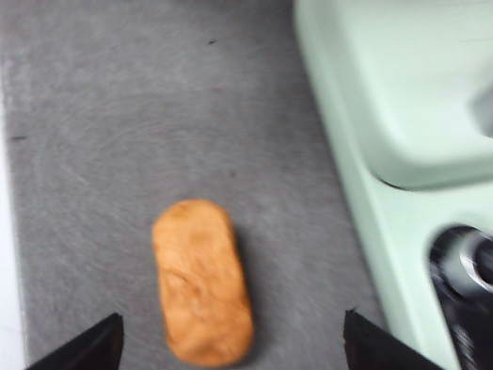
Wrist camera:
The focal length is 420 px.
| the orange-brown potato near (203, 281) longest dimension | 10cm |
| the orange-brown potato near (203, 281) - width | 5cm |
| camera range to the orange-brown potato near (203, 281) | 23cm |
